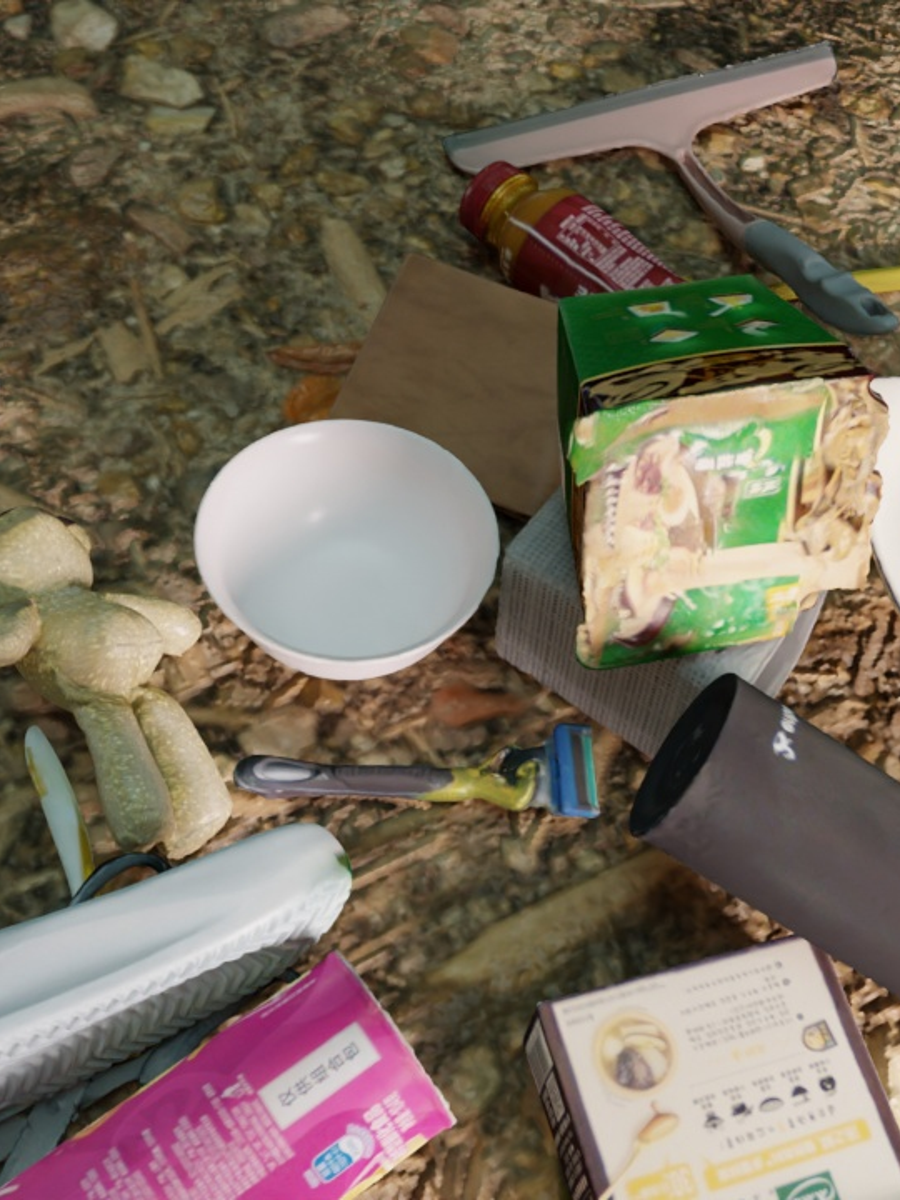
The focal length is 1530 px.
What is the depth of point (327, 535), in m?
0.60
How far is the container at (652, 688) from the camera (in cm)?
63.5
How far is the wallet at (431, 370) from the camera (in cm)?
70.6
